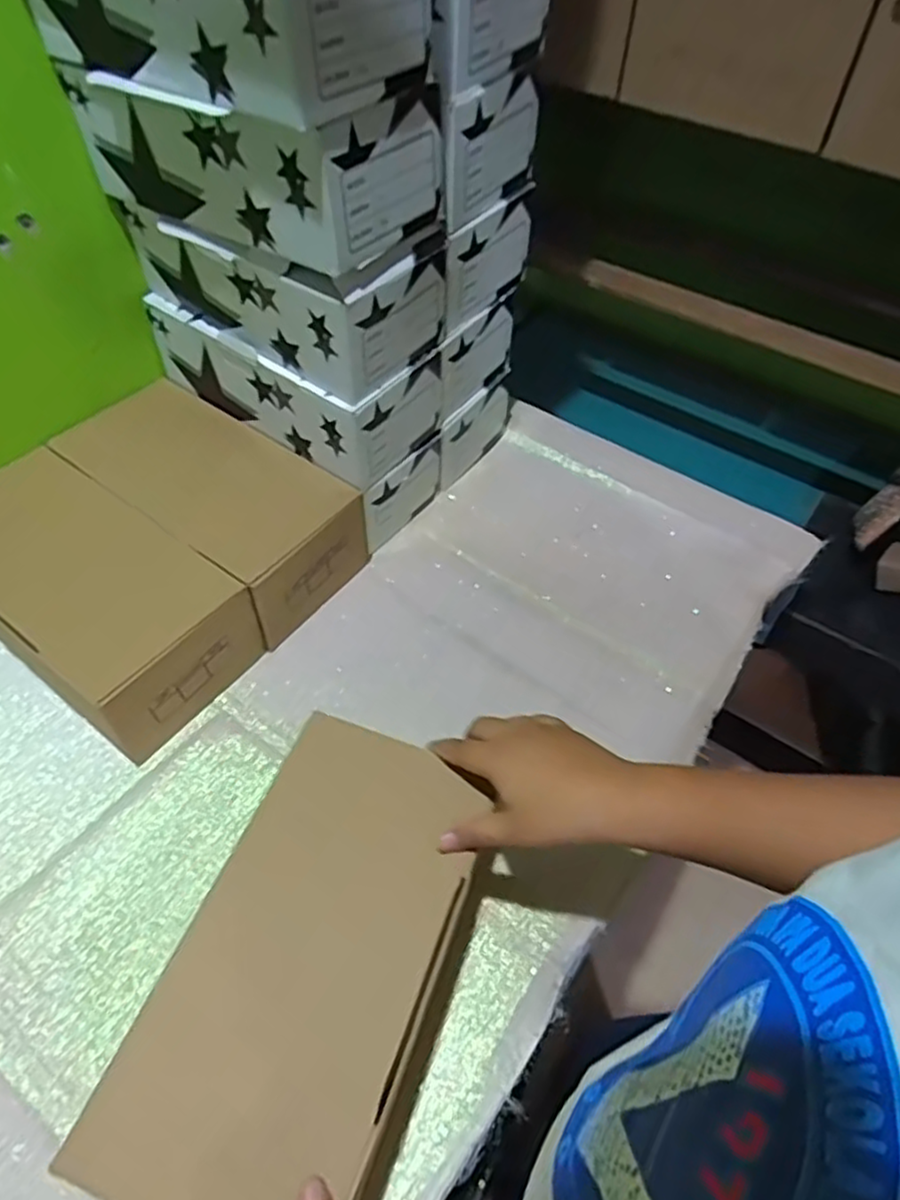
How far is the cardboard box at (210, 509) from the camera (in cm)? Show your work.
Edge pixels: (125, 398), (337, 593)
Actual size ≈ 27.4 cm
Size in pixels = √((337 − 125)² + (593 − 398)²) = 288 px
Focal length ≈ 700 px
Depth = focal length × actual size / size in pixels = 700 × 27.4 / 288 = 66.6 cm
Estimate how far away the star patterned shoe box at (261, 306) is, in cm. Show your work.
Edge pixels: (147, 286), (445, 309)
Actual size ≈ 25.7 cm
Size in pixels = √((445 − 147)² + (309 − 286)²) = 299 px
Depth = focal length × actual size / size in pixels = 700 × 25.7 / 299 = 60.2 cm
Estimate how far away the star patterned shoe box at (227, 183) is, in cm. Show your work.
Edge pixels: (93, 164), (442, 181)
Actual size ≈ 26.0 cm
Size in pixels = √((442 − 93)² + (181 − 164)²) = 349 px
Depth = focal length × actual size / size in pixels = 700 × 26.0 / 349 = 52.1 cm
